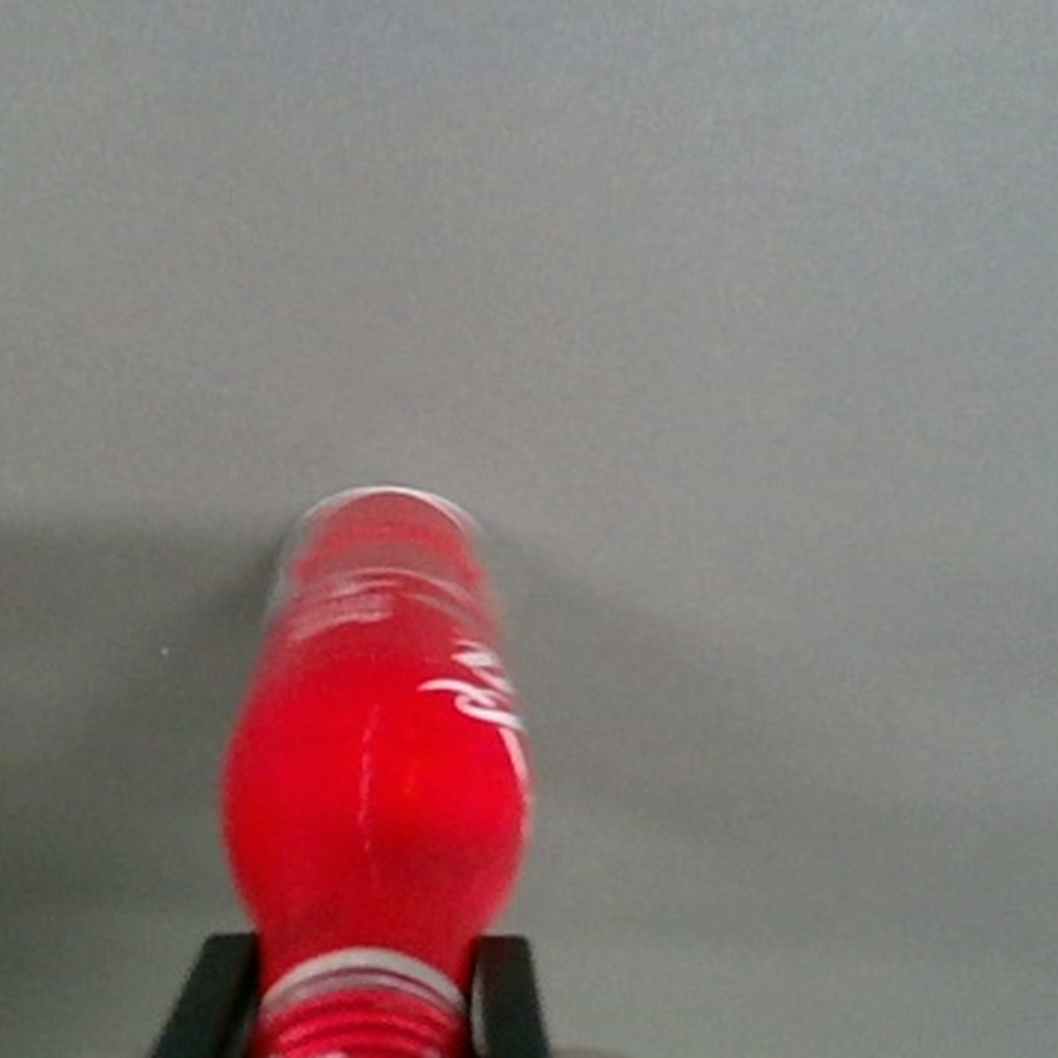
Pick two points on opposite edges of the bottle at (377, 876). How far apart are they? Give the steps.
Actual size: about 3.9 cm
Endpoints: (233, 876), (515, 876)
Size in the image = 515 - 233 = 282 px
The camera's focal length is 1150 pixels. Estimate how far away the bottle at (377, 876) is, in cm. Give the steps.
Depth = focal length * actual size / size in the image = 1150 * 3.9 / 282 = 15.9 cm
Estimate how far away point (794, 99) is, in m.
0.251
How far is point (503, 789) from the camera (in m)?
0.159
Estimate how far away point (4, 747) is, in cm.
30.3
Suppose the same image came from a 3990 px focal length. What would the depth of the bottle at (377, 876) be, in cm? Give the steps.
Depth = focal length * actual size / size in the image = 3990 * 3.9 / 282 = 55.2 cm
